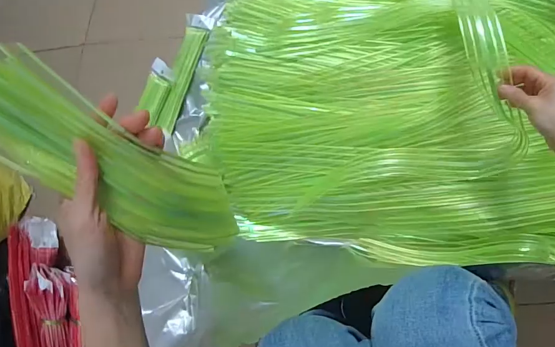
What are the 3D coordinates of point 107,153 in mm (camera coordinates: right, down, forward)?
(-115, -12, 239)

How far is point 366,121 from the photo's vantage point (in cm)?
55.2

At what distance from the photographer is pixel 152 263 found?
628 millimetres

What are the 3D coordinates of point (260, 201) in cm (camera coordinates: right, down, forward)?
(-3.1, 4.9, 68.0)

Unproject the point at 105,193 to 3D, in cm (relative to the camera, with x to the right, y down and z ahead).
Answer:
(-12.2, 1.4, 25.0)

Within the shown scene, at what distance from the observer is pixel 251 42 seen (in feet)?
1.911

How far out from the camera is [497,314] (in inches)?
10.61

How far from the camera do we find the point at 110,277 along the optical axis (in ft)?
0.797

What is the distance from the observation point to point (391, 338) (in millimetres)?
278

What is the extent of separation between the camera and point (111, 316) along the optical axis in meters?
0.246

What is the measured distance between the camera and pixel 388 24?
20.44 inches

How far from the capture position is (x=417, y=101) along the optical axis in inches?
20.64
